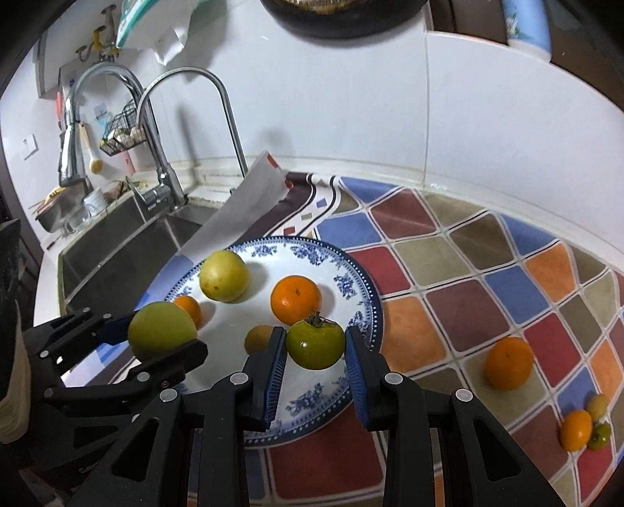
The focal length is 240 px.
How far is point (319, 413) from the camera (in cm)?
13.4
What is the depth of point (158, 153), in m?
0.38
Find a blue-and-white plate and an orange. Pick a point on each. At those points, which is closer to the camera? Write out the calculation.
Blue-and-white plate: at (311, 396), depth ≈ 14.6 cm
Orange: at (295, 296), depth ≈ 18.1 cm
Comparison: 14.6 < 18.1
Closer to the camera: blue-and-white plate
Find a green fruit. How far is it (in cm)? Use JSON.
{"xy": [161, 326], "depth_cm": 12.7}
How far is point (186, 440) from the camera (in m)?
0.06
